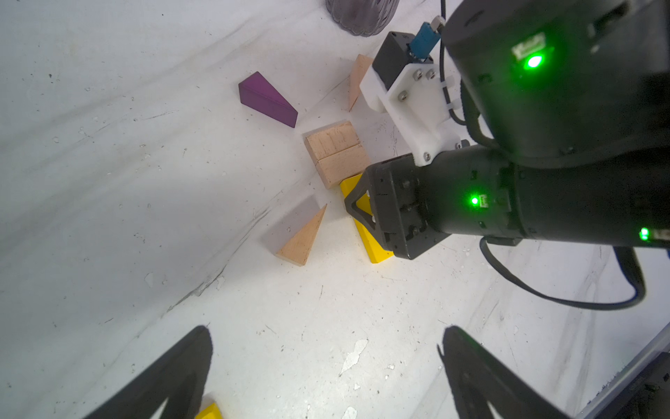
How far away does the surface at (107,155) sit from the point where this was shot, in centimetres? The camera is 20.8 cm from the surface at (107,155).
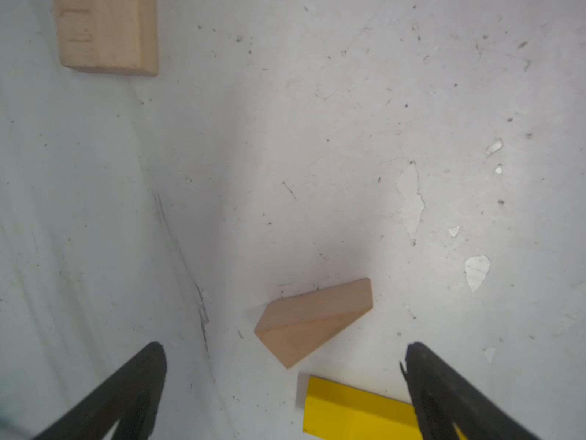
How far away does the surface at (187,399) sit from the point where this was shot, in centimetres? The camera is 20.8 cm from the surface at (187,399).
